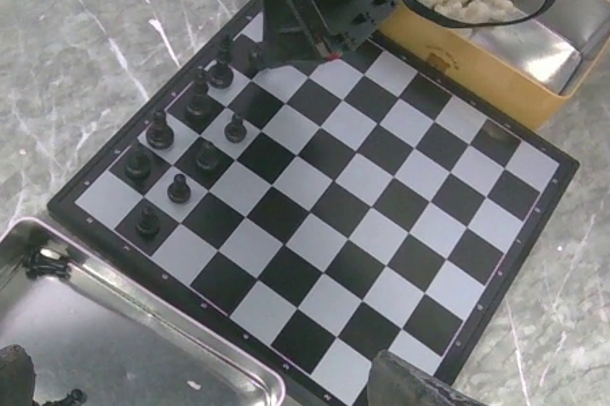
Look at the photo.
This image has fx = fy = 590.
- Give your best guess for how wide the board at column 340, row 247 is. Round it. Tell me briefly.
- About 28 centimetres.
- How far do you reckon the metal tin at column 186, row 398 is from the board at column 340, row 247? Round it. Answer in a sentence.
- I'd say 15 centimetres.
